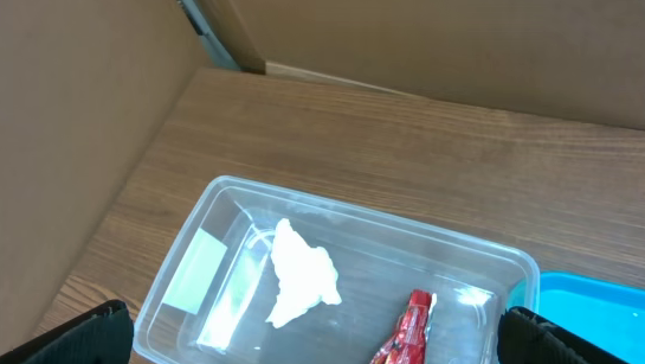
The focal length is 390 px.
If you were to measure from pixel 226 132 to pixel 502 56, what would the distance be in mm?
385

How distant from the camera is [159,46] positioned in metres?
0.593

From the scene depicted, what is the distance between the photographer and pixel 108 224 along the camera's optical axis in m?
0.548

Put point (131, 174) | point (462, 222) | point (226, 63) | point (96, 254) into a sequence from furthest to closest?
point (226, 63) → point (131, 174) → point (96, 254) → point (462, 222)

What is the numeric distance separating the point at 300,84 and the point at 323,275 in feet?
1.050

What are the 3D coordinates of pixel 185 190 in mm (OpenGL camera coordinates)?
(-197, -12, -549)

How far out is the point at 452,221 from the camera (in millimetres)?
437

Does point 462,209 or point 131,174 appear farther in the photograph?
point 131,174

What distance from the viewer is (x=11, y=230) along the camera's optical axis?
451 mm

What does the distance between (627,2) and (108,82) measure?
1.938 ft

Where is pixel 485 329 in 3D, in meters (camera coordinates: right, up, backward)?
(0.159, -0.143, -0.372)

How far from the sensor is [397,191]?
1.548ft

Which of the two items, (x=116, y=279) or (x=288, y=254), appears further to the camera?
(x=116, y=279)

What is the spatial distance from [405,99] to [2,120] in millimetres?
488

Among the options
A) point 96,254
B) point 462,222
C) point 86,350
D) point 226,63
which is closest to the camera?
point 86,350

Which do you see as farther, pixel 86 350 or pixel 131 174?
pixel 131 174

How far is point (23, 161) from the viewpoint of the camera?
44.8 centimetres

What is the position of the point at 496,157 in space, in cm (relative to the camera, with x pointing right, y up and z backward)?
(20.8, 3.0, -46.3)

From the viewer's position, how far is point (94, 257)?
0.524 m

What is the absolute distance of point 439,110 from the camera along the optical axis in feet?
1.685

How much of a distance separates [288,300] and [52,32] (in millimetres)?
417

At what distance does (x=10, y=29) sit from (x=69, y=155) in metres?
0.158

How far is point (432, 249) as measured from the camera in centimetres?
36.2
